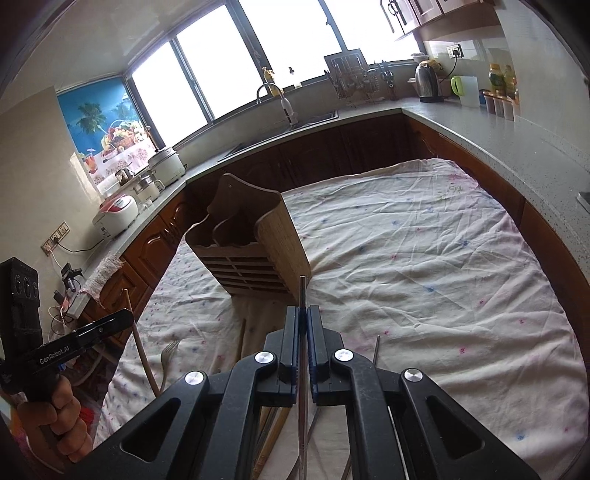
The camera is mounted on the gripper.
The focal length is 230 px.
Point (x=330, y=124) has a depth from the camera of 1.050 m.
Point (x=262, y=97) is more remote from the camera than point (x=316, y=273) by 1.120 m.
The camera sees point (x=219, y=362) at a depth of 0.284 m.
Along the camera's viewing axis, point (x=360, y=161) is 1.168 m out.
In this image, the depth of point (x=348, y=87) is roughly 1.170 m.
